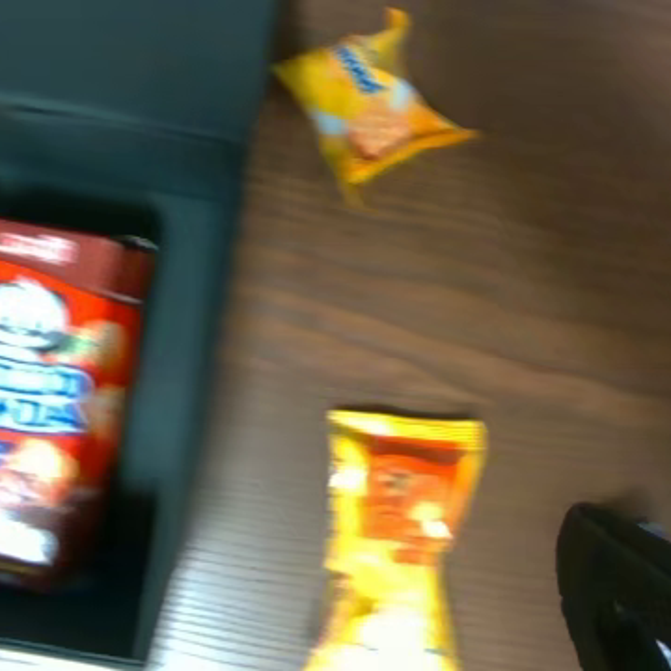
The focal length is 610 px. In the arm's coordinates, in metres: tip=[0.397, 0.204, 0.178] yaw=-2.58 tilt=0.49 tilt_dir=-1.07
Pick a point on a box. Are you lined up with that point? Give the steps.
Box: pixel (79, 122)
Going straight down, the gripper lands at: (243, 429)
Offset right in the image: about -0.057 m
Offset up in the image: about 0.113 m
Image right, in the arm's axes = (cos(yaw), sin(yaw)) = (cos(-2.58), sin(-2.58)) = (-0.846, -0.533)
Image up, in the arm's axes = (-sin(yaw), cos(yaw)) = (0.533, -0.846)
Move = offset right * image right + offset up * image up = -0.057 * (-0.846, -0.533) + 0.113 * (0.533, -0.846) = (0.108, -0.065) m
New position = tip + move = (0.397, 0.204) + (0.108, -0.065) = (0.505, 0.139) m
Length of the move = sqrt(0.108^2 + (-0.065)^2) = 0.126 m
Lined up (within 0.02 m)? 0.126 >= 0.02, so no
